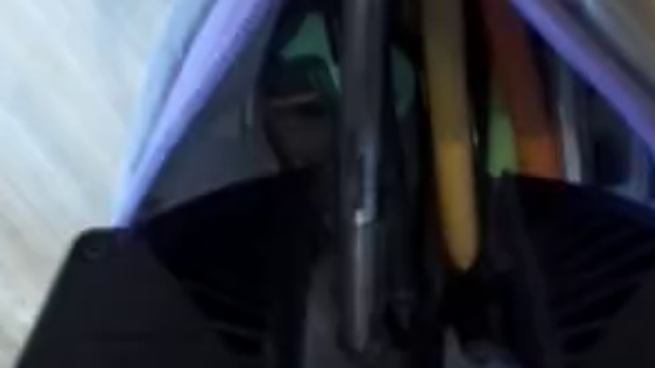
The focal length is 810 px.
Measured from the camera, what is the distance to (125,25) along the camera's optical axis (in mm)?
250

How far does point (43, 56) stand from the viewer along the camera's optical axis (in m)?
0.258

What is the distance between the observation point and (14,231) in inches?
11.46

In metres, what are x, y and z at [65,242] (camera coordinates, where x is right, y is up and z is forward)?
(-0.089, -0.020, 0.291)

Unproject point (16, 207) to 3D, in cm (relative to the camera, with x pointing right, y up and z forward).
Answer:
(-10.4, -0.7, 28.6)

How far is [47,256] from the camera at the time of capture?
0.294 metres

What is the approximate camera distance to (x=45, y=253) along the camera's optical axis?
0.964 ft

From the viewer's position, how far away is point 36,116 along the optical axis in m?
0.269

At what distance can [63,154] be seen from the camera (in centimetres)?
27.4

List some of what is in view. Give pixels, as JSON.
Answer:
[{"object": "dark grey pen", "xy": [360, 63]}, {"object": "bag", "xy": [214, 41]}, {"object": "tan-yellow pen", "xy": [447, 85]}]

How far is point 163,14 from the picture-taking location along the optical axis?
0.810ft
